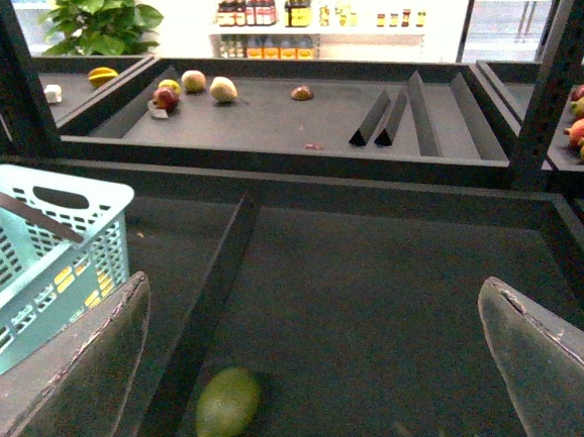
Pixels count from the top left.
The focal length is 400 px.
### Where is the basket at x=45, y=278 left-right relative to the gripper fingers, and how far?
0.263 metres left.

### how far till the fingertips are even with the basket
0.255 metres.

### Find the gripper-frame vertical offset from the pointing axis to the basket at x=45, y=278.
0.220 metres down.

